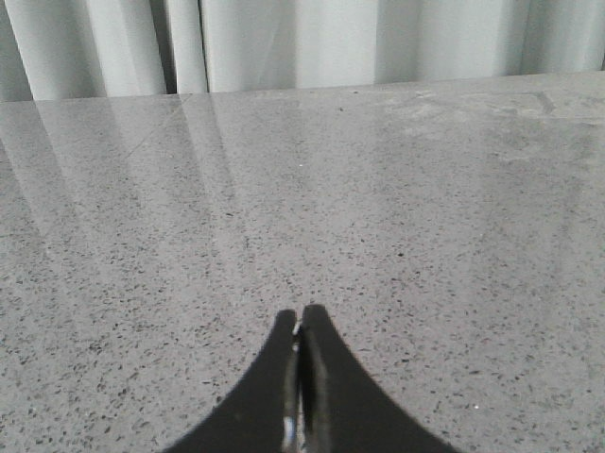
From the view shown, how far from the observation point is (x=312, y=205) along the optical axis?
33.8 cm

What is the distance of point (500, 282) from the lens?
248 millimetres

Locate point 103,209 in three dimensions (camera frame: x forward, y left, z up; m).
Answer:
(0.353, 0.148, 0.004)

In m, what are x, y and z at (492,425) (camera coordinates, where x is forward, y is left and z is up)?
(0.175, -0.072, -0.078)

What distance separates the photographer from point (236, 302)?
0.25 metres

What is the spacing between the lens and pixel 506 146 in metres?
0.41

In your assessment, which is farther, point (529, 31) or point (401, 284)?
point (529, 31)

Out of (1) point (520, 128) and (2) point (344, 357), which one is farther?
(1) point (520, 128)

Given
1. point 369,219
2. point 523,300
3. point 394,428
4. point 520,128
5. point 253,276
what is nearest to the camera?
point 394,428

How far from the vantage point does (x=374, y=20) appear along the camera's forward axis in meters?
0.59

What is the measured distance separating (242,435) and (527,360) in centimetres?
17.5

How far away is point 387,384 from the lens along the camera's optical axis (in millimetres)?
195

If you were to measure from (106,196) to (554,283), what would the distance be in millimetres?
318

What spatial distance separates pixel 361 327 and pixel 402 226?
9.9 centimetres

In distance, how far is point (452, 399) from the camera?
18.6 centimetres

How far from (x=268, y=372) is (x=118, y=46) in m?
0.65

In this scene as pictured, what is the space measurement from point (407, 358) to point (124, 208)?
0.24m

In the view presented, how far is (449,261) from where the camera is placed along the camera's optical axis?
267 millimetres

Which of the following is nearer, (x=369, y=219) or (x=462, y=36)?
(x=369, y=219)

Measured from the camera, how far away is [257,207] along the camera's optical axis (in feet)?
1.12

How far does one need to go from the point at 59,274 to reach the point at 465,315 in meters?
0.23

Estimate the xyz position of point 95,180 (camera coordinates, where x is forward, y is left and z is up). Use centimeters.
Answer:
(40.3, 17.5, 3.0)

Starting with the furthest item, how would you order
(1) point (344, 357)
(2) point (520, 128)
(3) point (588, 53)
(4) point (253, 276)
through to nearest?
(3) point (588, 53) → (2) point (520, 128) → (4) point (253, 276) → (1) point (344, 357)
